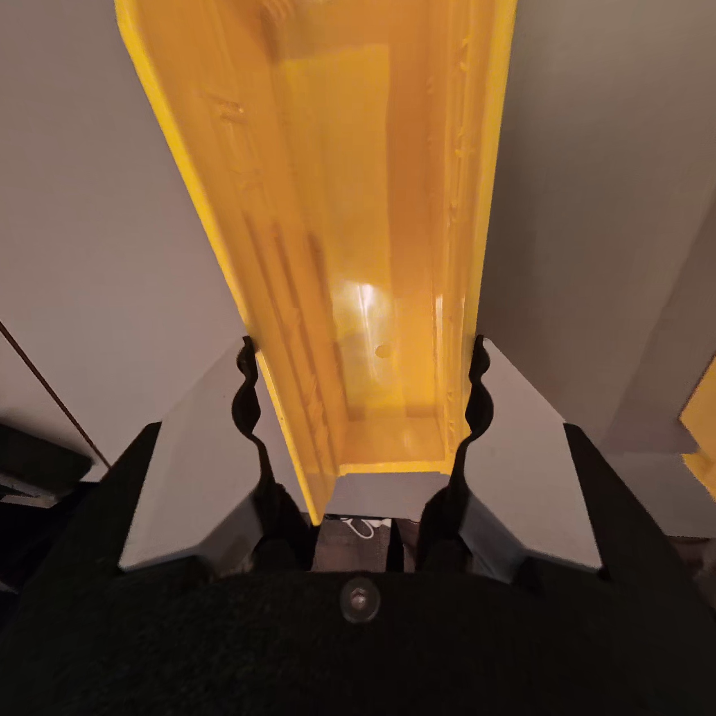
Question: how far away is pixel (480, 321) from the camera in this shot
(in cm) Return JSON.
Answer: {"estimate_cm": 25.7}

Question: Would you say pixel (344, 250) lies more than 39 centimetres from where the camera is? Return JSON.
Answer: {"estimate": false}

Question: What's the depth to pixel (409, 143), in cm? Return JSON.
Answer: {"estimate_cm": 18.8}

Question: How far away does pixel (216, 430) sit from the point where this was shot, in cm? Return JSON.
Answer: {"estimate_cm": 8.5}

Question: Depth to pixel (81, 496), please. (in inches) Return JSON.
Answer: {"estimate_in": 30.7}

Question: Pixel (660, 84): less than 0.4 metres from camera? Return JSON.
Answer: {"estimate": true}

